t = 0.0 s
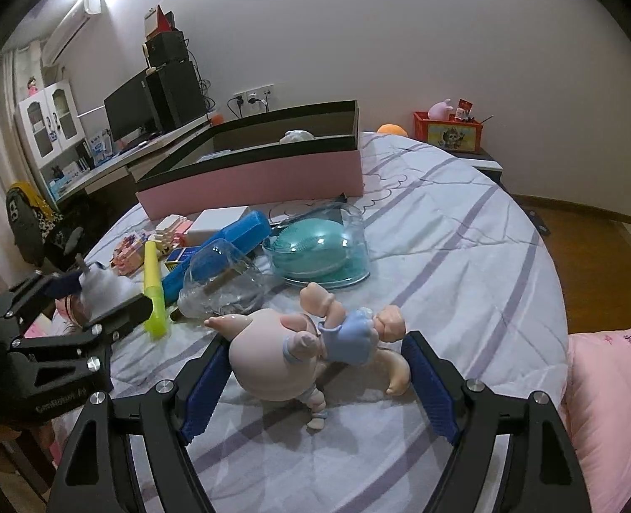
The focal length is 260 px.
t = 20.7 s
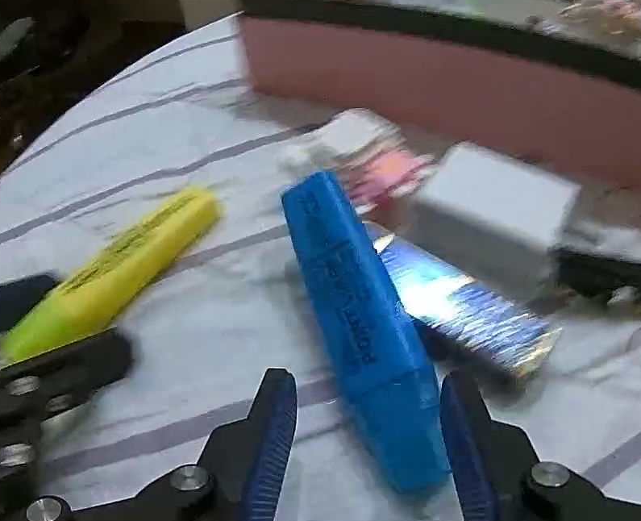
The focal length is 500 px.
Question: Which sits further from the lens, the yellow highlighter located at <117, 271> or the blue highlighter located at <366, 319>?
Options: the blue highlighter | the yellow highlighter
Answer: the yellow highlighter

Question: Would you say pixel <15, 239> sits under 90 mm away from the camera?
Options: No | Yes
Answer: No

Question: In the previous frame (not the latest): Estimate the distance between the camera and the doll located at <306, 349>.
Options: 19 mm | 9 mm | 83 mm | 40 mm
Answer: 83 mm

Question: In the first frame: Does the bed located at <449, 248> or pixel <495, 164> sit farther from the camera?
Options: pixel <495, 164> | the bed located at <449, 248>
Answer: pixel <495, 164>

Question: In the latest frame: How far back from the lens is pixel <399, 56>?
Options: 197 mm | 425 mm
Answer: 197 mm

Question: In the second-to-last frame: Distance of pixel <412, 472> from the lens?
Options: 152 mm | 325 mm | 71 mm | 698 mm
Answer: 71 mm

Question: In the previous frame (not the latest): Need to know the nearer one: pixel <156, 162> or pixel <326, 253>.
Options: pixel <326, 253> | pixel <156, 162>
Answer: pixel <326, 253>

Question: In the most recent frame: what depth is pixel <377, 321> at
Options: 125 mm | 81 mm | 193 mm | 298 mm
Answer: 125 mm

